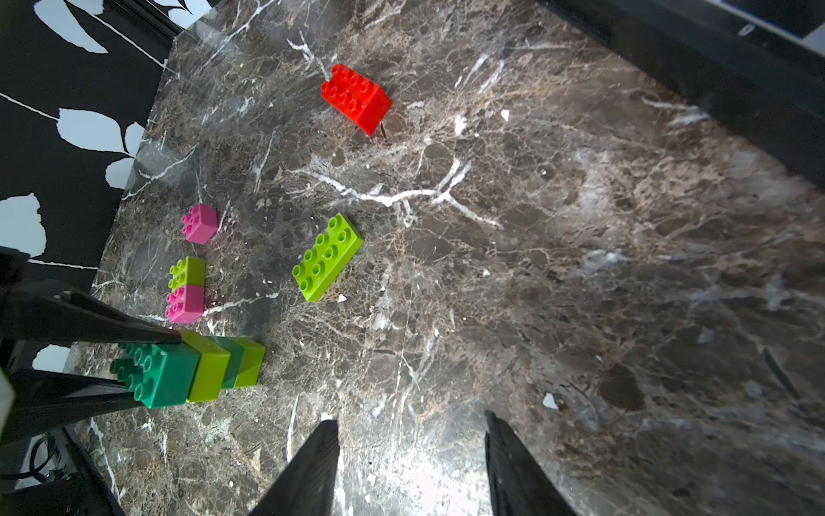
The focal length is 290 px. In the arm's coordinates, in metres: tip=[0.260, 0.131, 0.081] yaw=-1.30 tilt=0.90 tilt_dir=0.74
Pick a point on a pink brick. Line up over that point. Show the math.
Pink brick: at (200, 223)
Where the gripper would land: (478, 405)
Offset right in the image ≈ -0.306 m
Offset up in the image ≈ 0.162 m
Image right, in the arm's axes = (cos(yaw), sin(yaw)) = (cos(-1.30), sin(-1.30)) = (0.267, -0.964)
Image up, in the arm's axes = (-sin(yaw), cos(yaw)) = (0.964, 0.267)
Move = offset right · image right + offset up · image up = -0.306 · (0.267, -0.964) + 0.162 · (0.964, 0.267) = (0.074, 0.338) m
New position = tip + move = (0.260, 0.131) + (0.074, 0.338) = (0.334, 0.469) m
Distance to move = √(0.074² + 0.338²) = 0.346 m
Already lined up (within 0.02 m)? 0.346 ≥ 0.02, so no
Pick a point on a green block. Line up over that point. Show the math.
Green block: at (191, 371)
Where the gripper would land: (478, 405)
Offset right in the image ≈ -0.174 m
Offset up in the image ≈ 0.015 m
Image right, in the arm's axes = (cos(yaw), sin(yaw)) = (cos(-1.30), sin(-1.30)) = (0.267, -0.964)
Image up, in the arm's axes = (-sin(yaw), cos(yaw)) = (0.964, 0.267)
Move = offset right · image right + offset up · image up = -0.174 · (0.267, -0.964) + 0.015 · (0.964, 0.267) = (-0.032, 0.172) m
New position = tip + move = (0.260, 0.131) + (-0.032, 0.172) = (0.228, 0.303) m
Distance to move = √((-0.032)² + 0.172²) = 0.175 m
Already lined up (within 0.02 m)? 0.175 ≥ 0.02, so no
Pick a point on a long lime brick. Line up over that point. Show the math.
Long lime brick: at (327, 257)
Where the gripper would land: (478, 405)
Offset right in the image ≈ -0.107 m
Offset up in the image ≈ 0.092 m
Image right, in the arm's axes = (cos(yaw), sin(yaw)) = (cos(-1.30), sin(-1.30)) = (0.267, -0.964)
Image up, in the arm's axes = (-sin(yaw), cos(yaw)) = (0.964, 0.267)
Move = offset right · image right + offset up · image up = -0.107 · (0.267, -0.964) + 0.092 · (0.964, 0.267) = (0.060, 0.128) m
New position = tip + move = (0.260, 0.131) + (0.060, 0.128) = (0.320, 0.259) m
Distance to move = √(0.060² + 0.128²) = 0.141 m
Already lined up (within 0.02 m)? 0.141 ≥ 0.02, so no
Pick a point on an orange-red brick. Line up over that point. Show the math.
Orange-red brick: at (355, 99)
Where the gripper would land: (478, 405)
Offset right in the image ≈ -0.078 m
Offset up in the image ≈ 0.212 m
Image right, in the arm's axes = (cos(yaw), sin(yaw)) = (cos(-1.30), sin(-1.30)) = (0.267, -0.964)
Image up, in the arm's axes = (-sin(yaw), cos(yaw)) = (0.964, 0.267)
Move = offset right · image right + offset up · image up = -0.078 · (0.267, -0.964) + 0.212 · (0.964, 0.267) = (0.184, 0.132) m
New position = tip + move = (0.260, 0.131) + (0.184, 0.132) = (0.444, 0.263) m
Distance to move = √(0.184² + 0.132²) = 0.226 m
Already lined up (within 0.02 m)? 0.226 ≥ 0.02, so no
